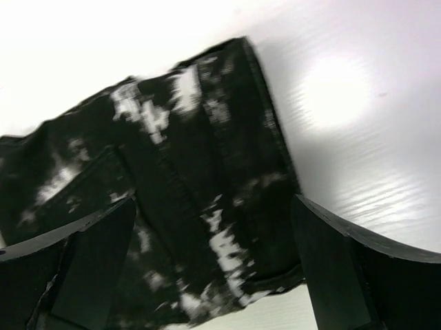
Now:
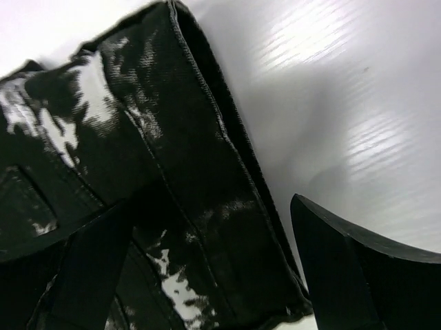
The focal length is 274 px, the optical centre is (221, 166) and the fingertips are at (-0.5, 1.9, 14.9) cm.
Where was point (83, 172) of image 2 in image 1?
[166, 146]
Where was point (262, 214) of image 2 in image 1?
[293, 185]
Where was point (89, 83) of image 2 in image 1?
[183, 84]
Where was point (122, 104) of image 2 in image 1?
[203, 99]
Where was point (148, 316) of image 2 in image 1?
[195, 270]
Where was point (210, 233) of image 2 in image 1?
[254, 197]
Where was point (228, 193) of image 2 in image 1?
[269, 167]
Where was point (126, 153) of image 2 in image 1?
[197, 134]
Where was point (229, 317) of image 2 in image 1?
[263, 267]
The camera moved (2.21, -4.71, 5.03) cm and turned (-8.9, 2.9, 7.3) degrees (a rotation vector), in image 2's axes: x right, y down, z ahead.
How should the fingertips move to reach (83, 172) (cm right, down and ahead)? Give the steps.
In image 1: (166, 146)
Lens distortion: small
Without the rotation = (166, 146) rotated by (8.9, -2.9, -7.3) degrees = (145, 110)
Disparity in x = 145 - 83 = 62 px
Pixels from centre = 145 - 221 = -76 px
Depth = (focal length × move right - pixels from centre × move ahead) / disparity = (274 × 2.21 - (-76) × 5.03) / 62 = (605.54 - (-382.28)) / 62 = 987.82 / 62 = 15.9 cm
Right of the camera = (x - centre x) × depth / focal length = (83 - 221) × 15.9 / 274 = -8.0 cm
Down from the camera = (y - centre y) × depth / focal length = (172 - 166) × 15.9 / 274 = 0.3 cm
Offset = (right, down, depth) - fingertips = (-8.0, 0.3, 15.9) - (-0.5, 1.9, 14.9) = (-7.5, -1.6, 1.0) cm
Between the fingers? no
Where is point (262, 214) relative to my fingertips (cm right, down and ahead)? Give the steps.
In image 1: (293, 185)
Lens distortion: small
Without the rotation = (293, 185) rotated by (8.9, -2.9, -7.3) degrees = (278, 134)
Disparity in y = 134 - 214 = -80 px
Pixels from centre = 134 - 166 = -32 px
Depth = (focal length × move down - pixels from centre × move ahead) / disparity = (274 × (-4.71) - (-32) × 5.03) / (-80) = (-1290.54 - (-160.96)) / (-80) = -1129.58 / (-80) = 14.1 cm
Right of the camera = (x - centre x) × depth / focal length = (262 - 221) × 14.1 / 274 = 2.1 cm
Down from the camera = (y - centre y) × depth / focal length = (214 - 166) × 14.1 / 274 = 2.5 cm
Offset = (right, down, depth) - fingertips = (2.1, 2.5, 14.1) - (-0.5, 1.9, 14.9) = (2.6, 0.6, -0.8) cm
Between the fingers? maybe
